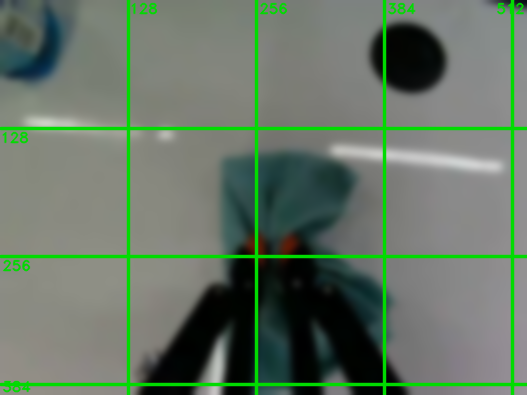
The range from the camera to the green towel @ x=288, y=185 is 0.18m.
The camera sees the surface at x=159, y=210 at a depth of 0.22m.
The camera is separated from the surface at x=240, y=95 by 0.22m.
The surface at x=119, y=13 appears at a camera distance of 0.23m.
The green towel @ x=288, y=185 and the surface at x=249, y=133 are 0.09m apart.
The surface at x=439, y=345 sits 0.20m from the camera.
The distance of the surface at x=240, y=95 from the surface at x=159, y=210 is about 0.16m.
